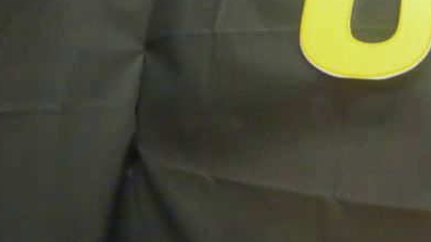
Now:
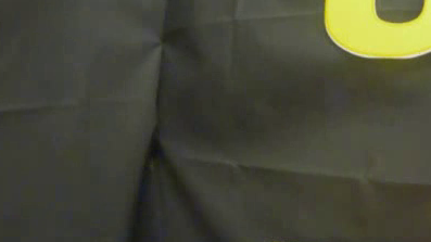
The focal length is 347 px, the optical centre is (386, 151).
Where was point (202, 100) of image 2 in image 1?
[179, 110]
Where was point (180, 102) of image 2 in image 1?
[159, 111]
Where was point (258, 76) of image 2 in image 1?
[234, 90]
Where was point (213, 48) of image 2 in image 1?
[192, 59]
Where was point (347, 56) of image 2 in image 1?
[320, 75]
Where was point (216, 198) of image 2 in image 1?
[189, 208]
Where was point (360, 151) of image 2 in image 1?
[329, 170]
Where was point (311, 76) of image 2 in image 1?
[284, 93]
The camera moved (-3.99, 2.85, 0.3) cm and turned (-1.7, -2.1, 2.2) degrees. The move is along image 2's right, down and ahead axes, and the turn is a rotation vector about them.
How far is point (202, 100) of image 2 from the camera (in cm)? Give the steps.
Same point in image 1: (179, 110)
Lens distortion: too large to triangulate
Depth by eye ≈ 83.6 cm
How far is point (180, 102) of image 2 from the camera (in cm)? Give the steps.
Same point in image 1: (159, 111)
Lens distortion: too large to triangulate
Depth by eye ≈ 85.6 cm
